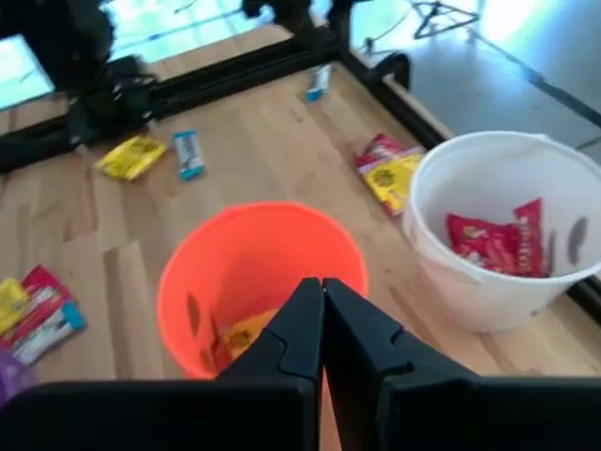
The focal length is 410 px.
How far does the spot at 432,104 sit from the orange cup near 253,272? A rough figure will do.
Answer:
1.81 m
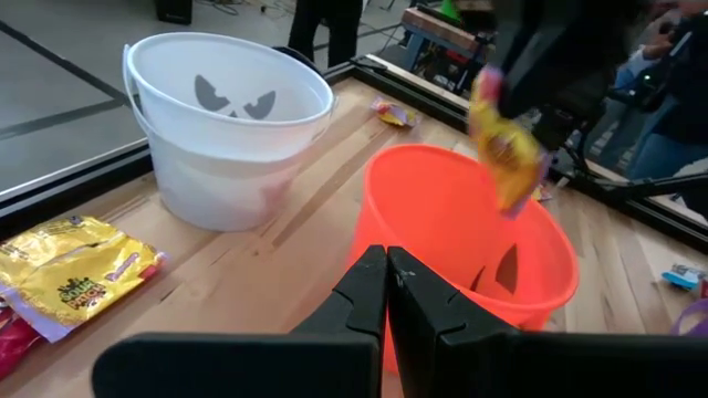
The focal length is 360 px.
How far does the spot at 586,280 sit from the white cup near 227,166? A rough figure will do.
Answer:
0.41 m
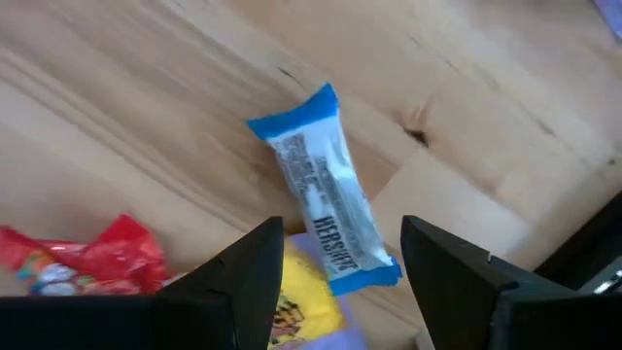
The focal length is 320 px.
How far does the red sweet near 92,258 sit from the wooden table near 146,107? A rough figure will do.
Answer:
0.06 m
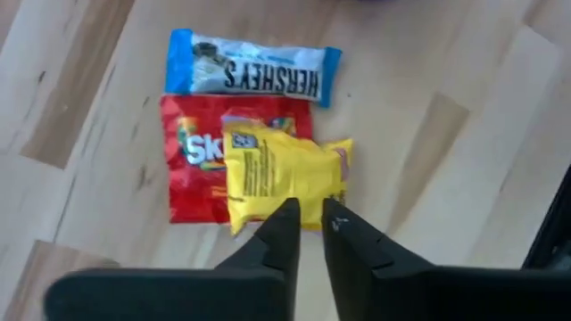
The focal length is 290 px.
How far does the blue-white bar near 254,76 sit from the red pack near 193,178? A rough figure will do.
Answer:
0.06 m
